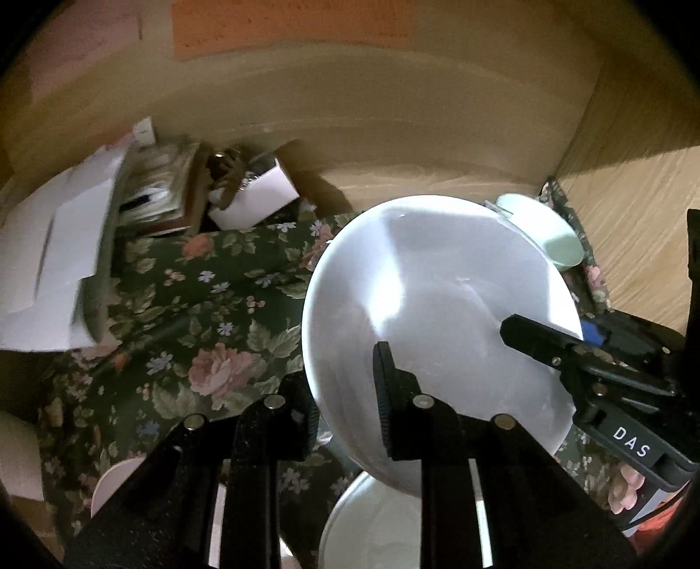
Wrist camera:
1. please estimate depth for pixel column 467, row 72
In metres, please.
0.197 metres
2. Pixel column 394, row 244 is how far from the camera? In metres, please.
0.133 metres
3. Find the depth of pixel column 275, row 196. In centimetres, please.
20.1 centimetres
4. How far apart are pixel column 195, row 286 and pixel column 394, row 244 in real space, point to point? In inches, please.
5.6 inches
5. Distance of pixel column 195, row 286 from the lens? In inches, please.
6.8 inches
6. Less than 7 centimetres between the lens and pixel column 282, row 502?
no
